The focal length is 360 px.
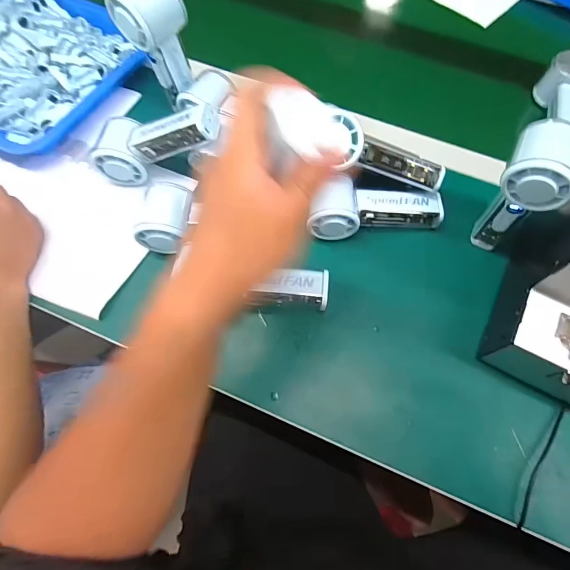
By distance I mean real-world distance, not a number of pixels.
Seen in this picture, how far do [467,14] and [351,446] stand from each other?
688 millimetres

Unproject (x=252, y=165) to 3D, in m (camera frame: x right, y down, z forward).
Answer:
(-0.014, -0.064, 0.188)

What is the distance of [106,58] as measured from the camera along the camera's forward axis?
503mm

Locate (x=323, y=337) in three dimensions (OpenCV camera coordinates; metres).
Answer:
(0.047, 0.053, 0.380)

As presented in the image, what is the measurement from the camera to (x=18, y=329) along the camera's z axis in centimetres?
39.9

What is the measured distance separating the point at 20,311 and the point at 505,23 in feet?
2.644

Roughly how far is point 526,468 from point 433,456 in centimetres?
8.3

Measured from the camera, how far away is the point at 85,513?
23.9 centimetres

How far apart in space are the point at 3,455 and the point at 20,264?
0.582 ft

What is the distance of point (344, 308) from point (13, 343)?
321 millimetres

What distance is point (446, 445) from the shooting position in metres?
0.331

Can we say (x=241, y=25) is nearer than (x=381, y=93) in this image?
No

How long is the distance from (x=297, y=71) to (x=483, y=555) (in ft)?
3.658

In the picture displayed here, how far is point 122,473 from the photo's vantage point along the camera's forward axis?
0.250 m

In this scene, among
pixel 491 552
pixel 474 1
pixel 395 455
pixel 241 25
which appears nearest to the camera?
pixel 395 455

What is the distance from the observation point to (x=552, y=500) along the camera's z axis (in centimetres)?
30.0

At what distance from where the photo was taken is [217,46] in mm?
1000

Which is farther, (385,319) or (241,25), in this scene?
(241,25)

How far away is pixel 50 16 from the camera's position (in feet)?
1.831

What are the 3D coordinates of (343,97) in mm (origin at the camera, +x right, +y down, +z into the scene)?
(178, -534, 957)

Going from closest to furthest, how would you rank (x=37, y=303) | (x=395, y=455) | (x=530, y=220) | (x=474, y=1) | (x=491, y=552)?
1. (x=395, y=455)
2. (x=530, y=220)
3. (x=37, y=303)
4. (x=491, y=552)
5. (x=474, y=1)

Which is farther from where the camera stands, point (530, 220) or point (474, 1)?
point (474, 1)

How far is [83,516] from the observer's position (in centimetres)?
23.9
